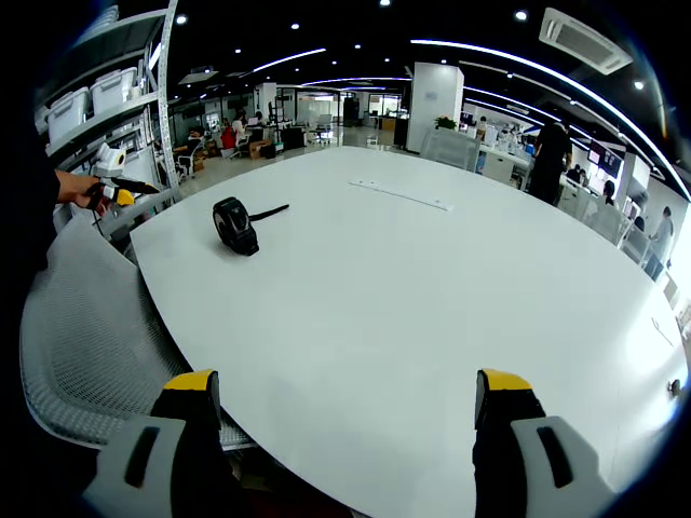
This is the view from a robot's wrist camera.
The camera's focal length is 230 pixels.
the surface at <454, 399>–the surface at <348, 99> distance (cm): 670.0
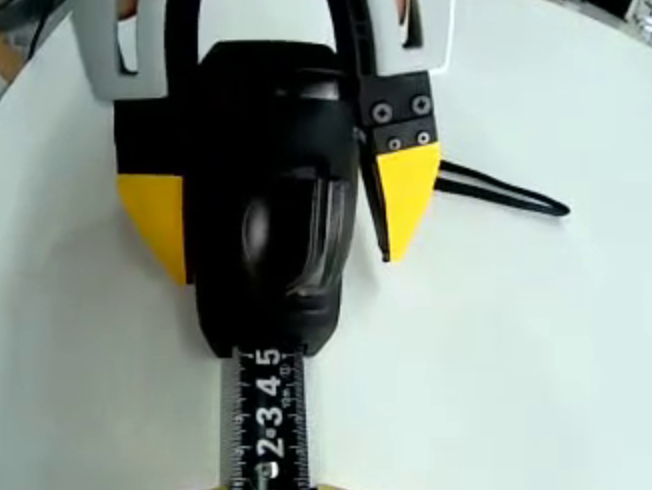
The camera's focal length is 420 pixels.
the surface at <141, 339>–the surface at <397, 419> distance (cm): 9.5
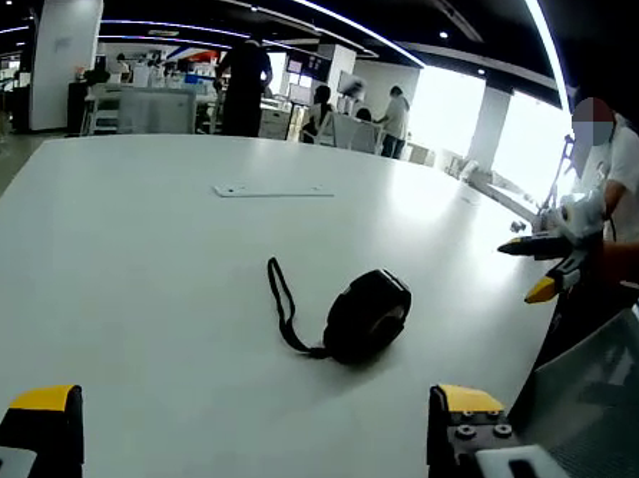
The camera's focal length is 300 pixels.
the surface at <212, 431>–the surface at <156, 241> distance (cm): 28.0
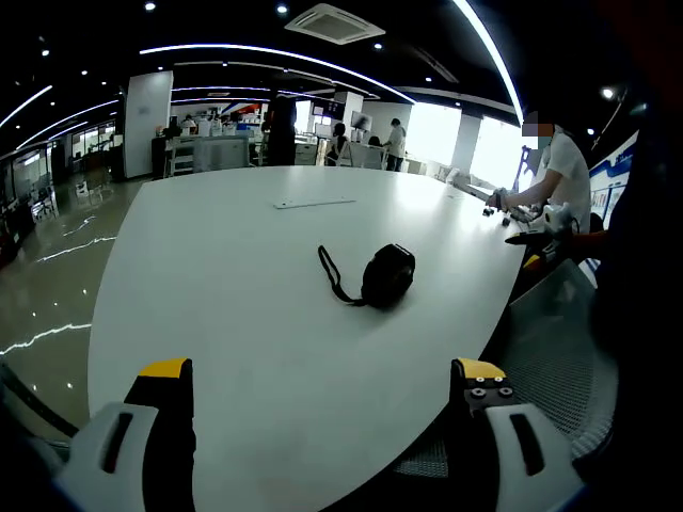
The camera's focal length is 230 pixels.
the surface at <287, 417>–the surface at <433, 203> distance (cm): 110.3
